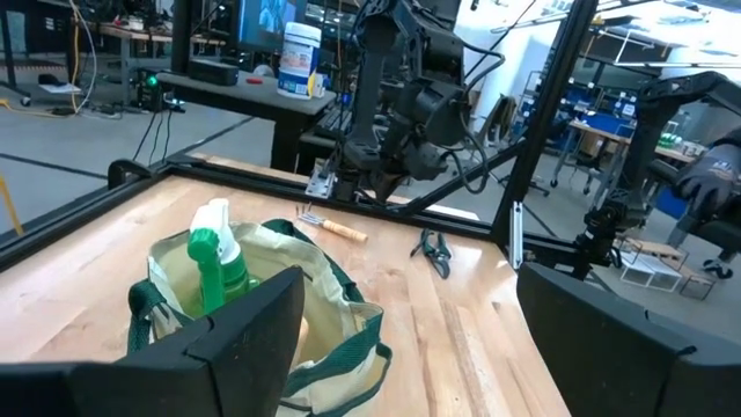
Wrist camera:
Verify: TCP axis passes within 0.05 m of the green spray bottle at column 215, row 261. Answer: no
Measured only along the gripper's pointing direction, how far away from the fingertips is the green spray bottle at column 215, row 261? Answer: 0.089 m
